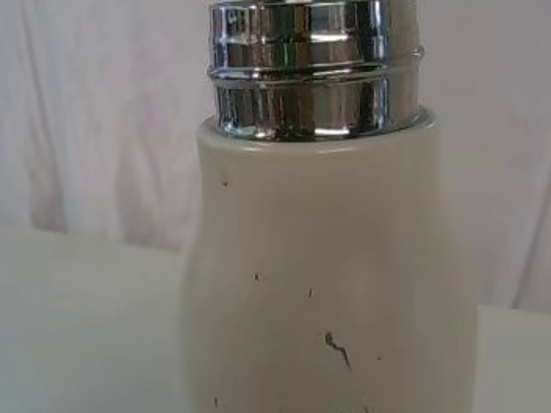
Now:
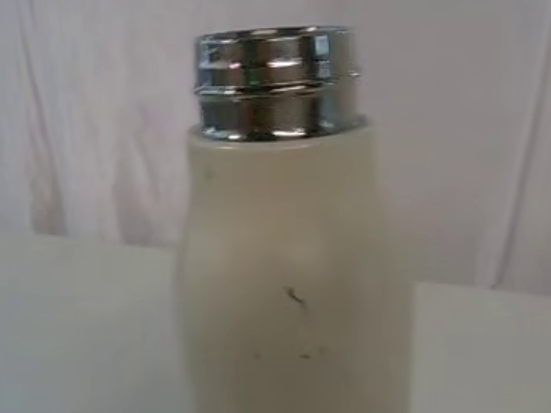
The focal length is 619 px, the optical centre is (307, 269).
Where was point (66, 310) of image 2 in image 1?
[62, 315]
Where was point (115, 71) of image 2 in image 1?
[120, 61]
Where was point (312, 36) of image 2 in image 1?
moved
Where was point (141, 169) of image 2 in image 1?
[145, 165]
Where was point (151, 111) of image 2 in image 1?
[156, 105]
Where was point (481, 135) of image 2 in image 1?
[506, 144]
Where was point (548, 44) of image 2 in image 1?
out of view
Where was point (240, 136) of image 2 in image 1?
moved
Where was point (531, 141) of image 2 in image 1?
out of view
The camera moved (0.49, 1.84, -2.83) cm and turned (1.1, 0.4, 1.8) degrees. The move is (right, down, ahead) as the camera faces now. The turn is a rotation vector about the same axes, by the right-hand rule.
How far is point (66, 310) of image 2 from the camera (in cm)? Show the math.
In image 1: (62, 315)
Lens distortion: small
Corrected for the turn = (62, 315) rotated by (-1.1, -0.4, -1.8) degrees = (58, 335)
Disparity in y = 335 - 310 = 25 px
Pixels from centre = 335 - 269 = 66 px
Depth = (focal length * move down - pixels from centre * move ahead) / disparity = (619 * 1.84 - 66 * (-2.83)) / 25 = (1138.96 - (-186.78)) / 25 = 1325.74 / 25 = 53.0 cm
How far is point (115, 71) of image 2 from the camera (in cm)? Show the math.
In image 1: (120, 61)
Lens distortion: small
Corrected for the turn = (120, 61) rotated by (-1.1, -0.4, -1.8) degrees = (110, 80)
Disparity in y = 80 - 71 = 9 px, too small to triangulate
Depth by eye: about 62.2 cm
